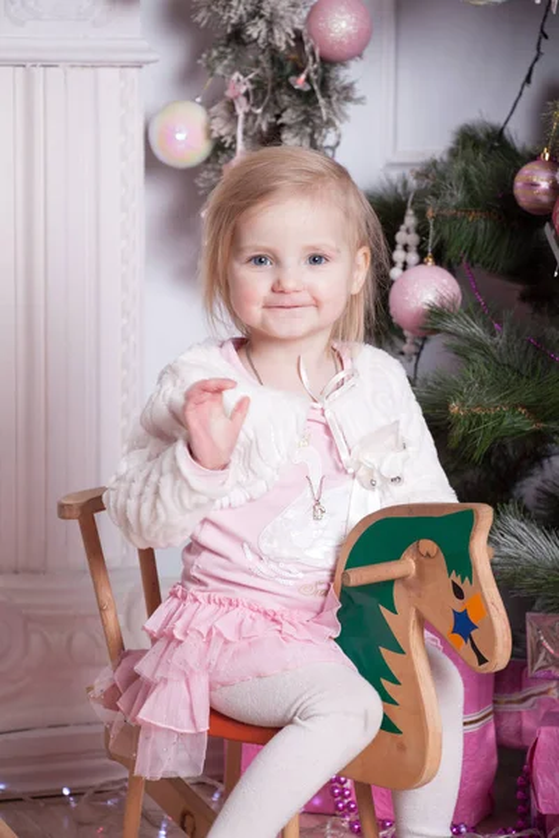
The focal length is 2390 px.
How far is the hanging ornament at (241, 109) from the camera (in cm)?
280.9
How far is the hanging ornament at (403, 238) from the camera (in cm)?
280.5
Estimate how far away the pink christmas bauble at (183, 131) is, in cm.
284.3
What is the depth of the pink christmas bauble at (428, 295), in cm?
273.2
